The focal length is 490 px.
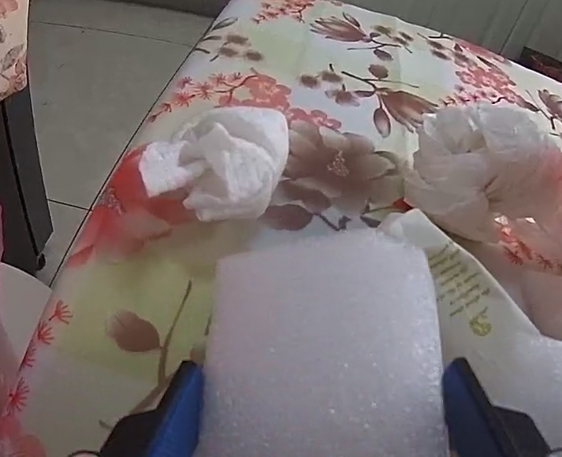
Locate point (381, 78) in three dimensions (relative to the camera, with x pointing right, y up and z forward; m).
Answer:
(0.073, 0.112, 0.345)

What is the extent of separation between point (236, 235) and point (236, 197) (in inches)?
1.38

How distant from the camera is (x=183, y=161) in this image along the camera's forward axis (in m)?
0.194

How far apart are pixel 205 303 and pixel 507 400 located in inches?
4.70

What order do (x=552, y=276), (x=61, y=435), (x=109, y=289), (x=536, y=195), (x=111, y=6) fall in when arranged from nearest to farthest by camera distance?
(x=61, y=435)
(x=109, y=289)
(x=536, y=195)
(x=552, y=276)
(x=111, y=6)

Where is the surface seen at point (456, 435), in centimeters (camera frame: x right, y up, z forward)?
(3.7, -4.4, 9.2)

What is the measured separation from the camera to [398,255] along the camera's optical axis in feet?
0.409

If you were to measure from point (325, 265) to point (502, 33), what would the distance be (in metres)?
1.749

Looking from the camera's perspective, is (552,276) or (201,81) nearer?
(552,276)

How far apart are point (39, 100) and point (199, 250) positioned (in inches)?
49.46

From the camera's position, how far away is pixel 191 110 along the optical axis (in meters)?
0.270

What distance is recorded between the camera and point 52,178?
1033 mm

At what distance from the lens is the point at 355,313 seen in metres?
0.114

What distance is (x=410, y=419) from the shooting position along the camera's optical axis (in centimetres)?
9.7

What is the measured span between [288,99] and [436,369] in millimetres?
227

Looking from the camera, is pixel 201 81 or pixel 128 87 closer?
pixel 201 81

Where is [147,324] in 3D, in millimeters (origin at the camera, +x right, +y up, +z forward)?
(-52, -36, 179)

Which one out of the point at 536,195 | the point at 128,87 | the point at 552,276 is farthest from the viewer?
the point at 128,87

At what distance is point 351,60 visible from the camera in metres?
0.355

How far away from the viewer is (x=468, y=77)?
1.267ft

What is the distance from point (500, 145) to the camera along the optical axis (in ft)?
0.673

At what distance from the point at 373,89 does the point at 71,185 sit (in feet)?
2.910

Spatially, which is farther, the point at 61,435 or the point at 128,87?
the point at 128,87
